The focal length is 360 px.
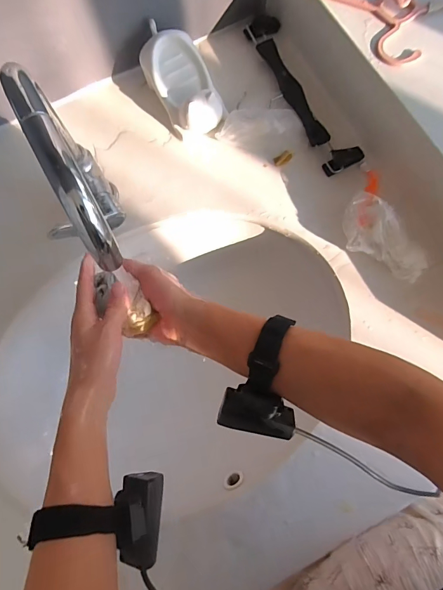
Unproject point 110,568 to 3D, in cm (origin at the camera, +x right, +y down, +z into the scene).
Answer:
(-8.5, 20.9, 27.7)

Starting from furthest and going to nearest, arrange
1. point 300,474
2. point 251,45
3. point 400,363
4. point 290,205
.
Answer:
1. point 251,45
2. point 290,205
3. point 300,474
4. point 400,363

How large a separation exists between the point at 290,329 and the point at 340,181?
290 mm

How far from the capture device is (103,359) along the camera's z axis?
1.099 ft

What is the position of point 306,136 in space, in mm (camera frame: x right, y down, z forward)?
(121, -224, 514)

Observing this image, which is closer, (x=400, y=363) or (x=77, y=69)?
(x=400, y=363)

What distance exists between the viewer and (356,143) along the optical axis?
53.3 centimetres

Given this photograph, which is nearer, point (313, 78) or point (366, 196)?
point (366, 196)

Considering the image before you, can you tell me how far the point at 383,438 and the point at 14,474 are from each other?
17.50 inches

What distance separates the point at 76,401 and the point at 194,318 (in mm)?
128

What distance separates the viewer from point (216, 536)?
1.356ft

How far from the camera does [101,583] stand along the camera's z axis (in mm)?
263

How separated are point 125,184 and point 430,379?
44.5cm

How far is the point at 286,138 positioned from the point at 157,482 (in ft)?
1.507

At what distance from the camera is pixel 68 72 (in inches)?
20.80

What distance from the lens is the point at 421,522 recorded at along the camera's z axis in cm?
38.7

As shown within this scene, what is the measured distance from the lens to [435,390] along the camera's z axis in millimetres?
256

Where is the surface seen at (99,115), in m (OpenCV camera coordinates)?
(-0.183, -0.269, 0.545)

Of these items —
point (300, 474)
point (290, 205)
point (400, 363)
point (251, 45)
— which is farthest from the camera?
point (251, 45)

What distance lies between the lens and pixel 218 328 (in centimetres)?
34.4

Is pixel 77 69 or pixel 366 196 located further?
pixel 77 69

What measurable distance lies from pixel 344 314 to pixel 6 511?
1.600 ft

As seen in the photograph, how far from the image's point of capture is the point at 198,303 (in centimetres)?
35.9
